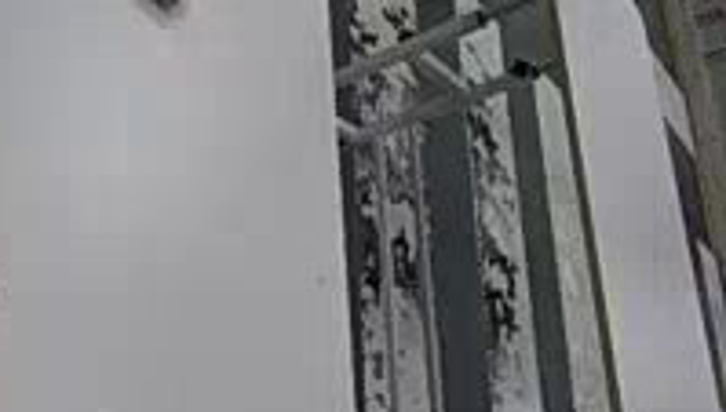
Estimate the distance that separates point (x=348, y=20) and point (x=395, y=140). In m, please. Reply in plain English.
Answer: Point (x=395, y=140) lies at a distance from point (x=348, y=20) of about 0.38 m.
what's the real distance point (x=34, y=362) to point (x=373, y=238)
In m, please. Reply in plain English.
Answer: The straight-line distance between point (x=34, y=362) and point (x=373, y=238) is 1.86 m.
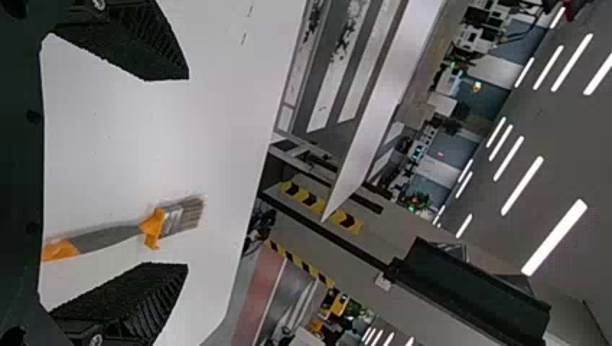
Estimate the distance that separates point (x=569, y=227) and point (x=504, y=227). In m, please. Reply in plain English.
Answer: Point (x=504, y=227) lies at a distance from point (x=569, y=227) of about 2.16 m.
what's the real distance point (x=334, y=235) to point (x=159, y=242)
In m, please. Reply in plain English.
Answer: The straight-line distance between point (x=334, y=235) and point (x=159, y=242) is 1.45 m.
